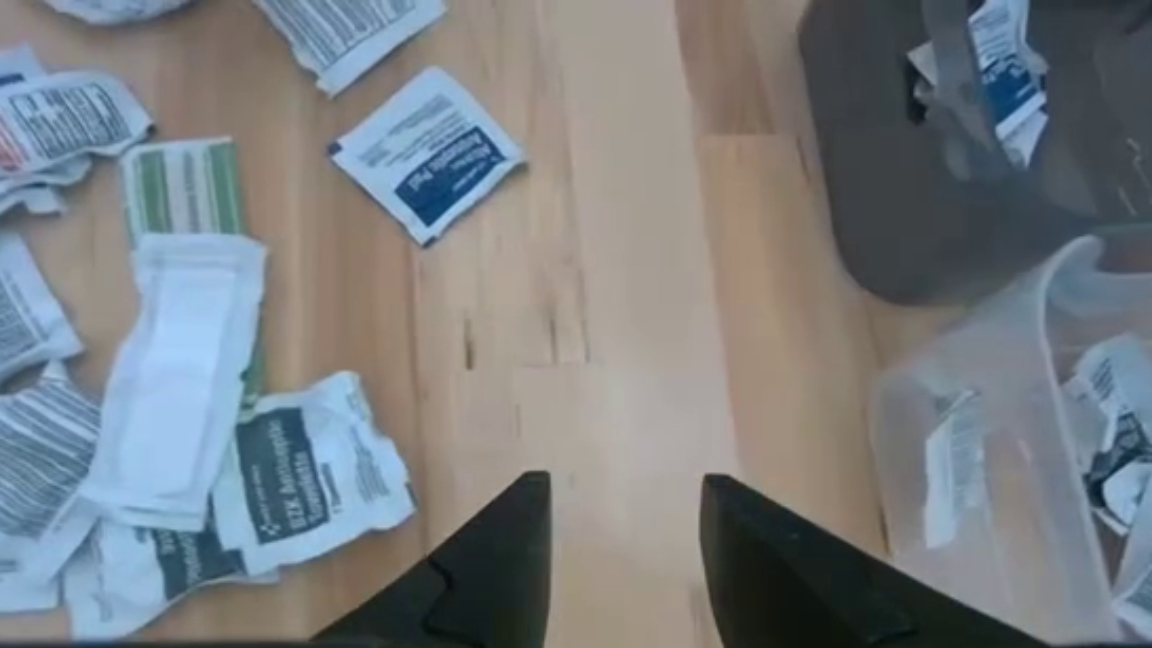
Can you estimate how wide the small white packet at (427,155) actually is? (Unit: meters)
0.048 m

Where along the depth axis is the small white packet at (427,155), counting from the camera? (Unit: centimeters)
22.1 cm

